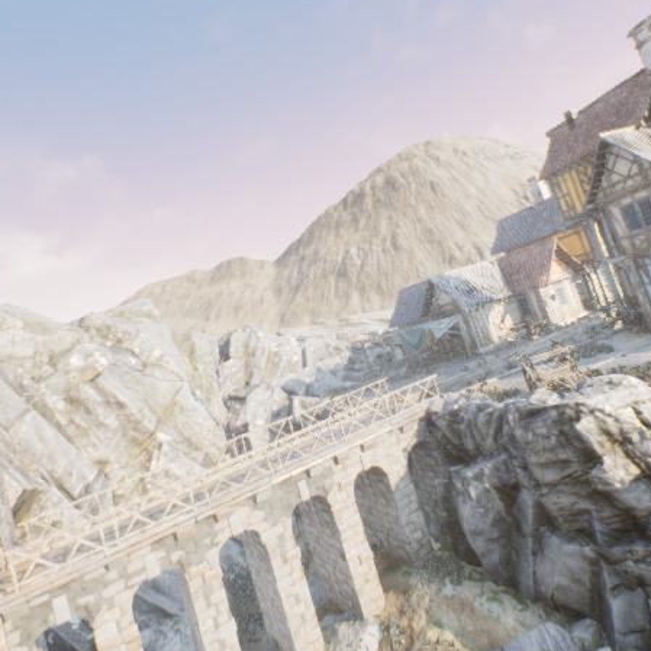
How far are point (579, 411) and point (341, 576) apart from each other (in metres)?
12.1

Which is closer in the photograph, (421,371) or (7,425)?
(7,425)

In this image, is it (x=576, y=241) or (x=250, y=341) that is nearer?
(x=576, y=241)

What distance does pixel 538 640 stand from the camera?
644 inches

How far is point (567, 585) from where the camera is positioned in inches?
658

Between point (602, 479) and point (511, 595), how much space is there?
20.7ft

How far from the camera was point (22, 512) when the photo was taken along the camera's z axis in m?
22.1

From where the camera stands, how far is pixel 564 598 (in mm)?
16881

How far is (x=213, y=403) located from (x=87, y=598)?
2190 cm

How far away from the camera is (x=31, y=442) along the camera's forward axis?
82.2ft

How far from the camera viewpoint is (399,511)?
21.3 m

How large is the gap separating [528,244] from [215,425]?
30038 mm

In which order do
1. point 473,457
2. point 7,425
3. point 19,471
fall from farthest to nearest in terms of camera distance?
point 7,425
point 19,471
point 473,457

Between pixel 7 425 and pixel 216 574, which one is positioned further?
pixel 7 425

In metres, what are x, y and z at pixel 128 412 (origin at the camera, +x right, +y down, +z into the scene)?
(-13.32, 5.73, 31.57)

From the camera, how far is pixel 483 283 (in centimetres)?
3635

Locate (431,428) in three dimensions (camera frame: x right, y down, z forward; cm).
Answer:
(486, 466, 2217)

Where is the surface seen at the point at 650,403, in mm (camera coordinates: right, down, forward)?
(10302, 2410, 15351)

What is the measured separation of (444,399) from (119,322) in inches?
1097

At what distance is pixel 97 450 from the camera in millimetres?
29639

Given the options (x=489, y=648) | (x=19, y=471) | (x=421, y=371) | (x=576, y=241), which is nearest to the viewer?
(x=489, y=648)

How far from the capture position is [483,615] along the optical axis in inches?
706

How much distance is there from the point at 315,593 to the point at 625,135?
86.9 ft
